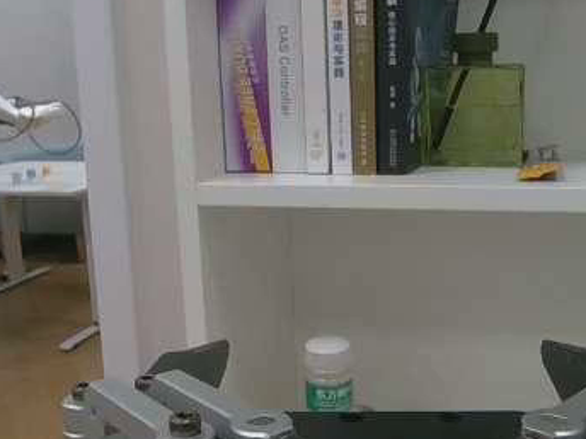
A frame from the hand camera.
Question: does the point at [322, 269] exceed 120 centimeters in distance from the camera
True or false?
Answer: False

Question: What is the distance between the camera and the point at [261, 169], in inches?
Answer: Approx. 23.0 inches

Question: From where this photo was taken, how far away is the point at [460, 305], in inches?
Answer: Approx. 29.2 inches

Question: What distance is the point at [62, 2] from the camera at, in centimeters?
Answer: Approx. 508.9 centimeters

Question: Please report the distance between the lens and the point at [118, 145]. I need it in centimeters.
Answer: Approx. 82.7 centimeters

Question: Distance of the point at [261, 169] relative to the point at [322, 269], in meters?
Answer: Approx. 0.229 meters

